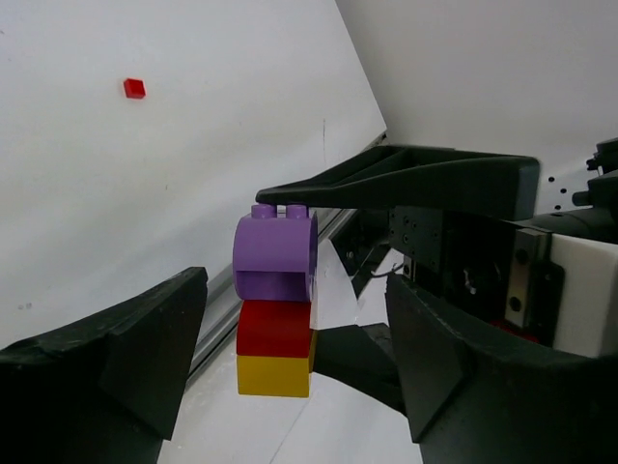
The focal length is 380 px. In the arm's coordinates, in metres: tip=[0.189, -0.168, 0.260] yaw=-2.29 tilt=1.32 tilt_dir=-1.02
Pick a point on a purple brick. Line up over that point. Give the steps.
Purple brick: pixel (275, 246)
Where the gripper would land: (257, 283)
Gap right in the picture ≈ 0.000 m
Gap up in the picture ≈ 0.014 m
Picture right, in the arm's axes = (cos(yaw), sin(yaw)) = (cos(-2.29), sin(-2.29)) = (-0.659, -0.752)
Picture up, in the arm's axes = (-sin(yaw), cos(yaw)) = (0.752, -0.659)
Move = gap right × picture right + gap up × picture up = 0.000 × (-0.659, -0.752) + 0.014 × (0.752, -0.659) = (0.011, -0.009) m
Goal = tip + move = (0.189, -0.168) + (0.011, -0.009) = (0.200, -0.177) m
Distance to move = √(0.011² + (-0.009)²) = 0.014 m
Lined up to begin with (within 0.02 m)? 0.014 < 0.02, so yes
